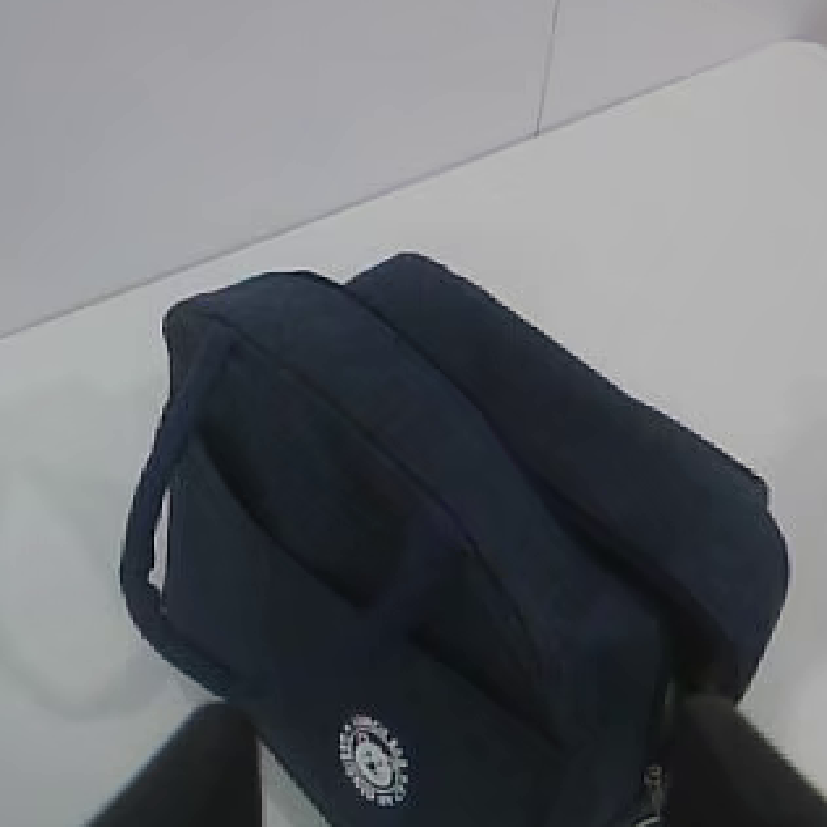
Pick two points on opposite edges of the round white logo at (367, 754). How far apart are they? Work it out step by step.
Real size ≈ 3.0 cm
Edges: (343, 730), (404, 791)
Size in the image = √((404 − 343)² + (791 − 730)²) = 86 px
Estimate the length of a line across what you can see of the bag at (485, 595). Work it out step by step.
Real size ≈ 21.9 cm
Edges: (208, 296), (652, 775)
Size in the image = √((652 − 208)² + (775 − 296)²) = 653 px
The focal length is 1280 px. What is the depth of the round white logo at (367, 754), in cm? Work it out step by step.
Distance from the camera = focal length × real size / size in the image = 1280 × 3.0 / 86 = 44.7 cm
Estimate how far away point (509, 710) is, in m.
0.382
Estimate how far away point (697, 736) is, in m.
0.108
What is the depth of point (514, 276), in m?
0.781
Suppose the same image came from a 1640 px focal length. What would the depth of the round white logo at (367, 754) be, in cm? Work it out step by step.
Distance from the camera = focal length × real size / size in the image = 1640 × 3.0 / 86 = 57.2 cm
